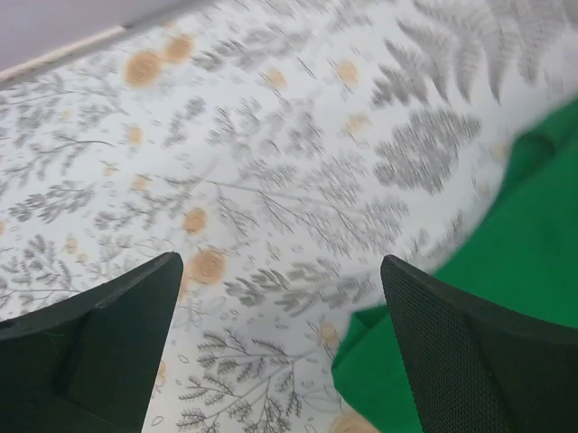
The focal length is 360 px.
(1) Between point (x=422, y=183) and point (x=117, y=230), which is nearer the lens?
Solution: Of point (x=117, y=230) and point (x=422, y=183), the one in front from the camera's view is point (x=422, y=183).
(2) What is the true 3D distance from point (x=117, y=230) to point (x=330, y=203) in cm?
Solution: The Euclidean distance from point (x=117, y=230) to point (x=330, y=203) measures 19 cm.
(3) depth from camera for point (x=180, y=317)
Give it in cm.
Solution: Point (x=180, y=317) is at a depth of 28 cm.
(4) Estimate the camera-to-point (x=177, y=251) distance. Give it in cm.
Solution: Measured from the camera, point (x=177, y=251) is 29 cm away.
